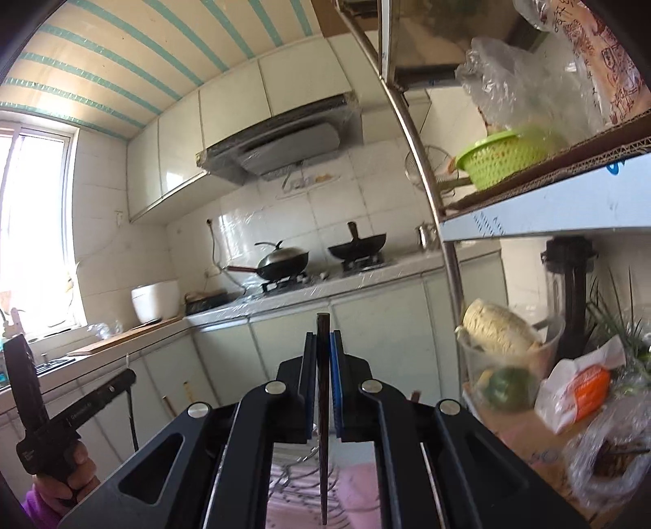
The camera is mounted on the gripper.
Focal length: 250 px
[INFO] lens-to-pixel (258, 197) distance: 161.4 cm.
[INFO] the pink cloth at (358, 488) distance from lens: 18.7 cm.
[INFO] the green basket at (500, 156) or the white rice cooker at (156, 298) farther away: The white rice cooker.
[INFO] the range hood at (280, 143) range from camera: 121.4 cm.
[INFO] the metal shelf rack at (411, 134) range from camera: 47.3 cm.
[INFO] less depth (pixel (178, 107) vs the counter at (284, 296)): The counter at (284, 296).
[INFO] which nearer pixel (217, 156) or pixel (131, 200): Pixel (217, 156).
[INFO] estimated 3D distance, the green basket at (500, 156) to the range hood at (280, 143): 121.2 cm.
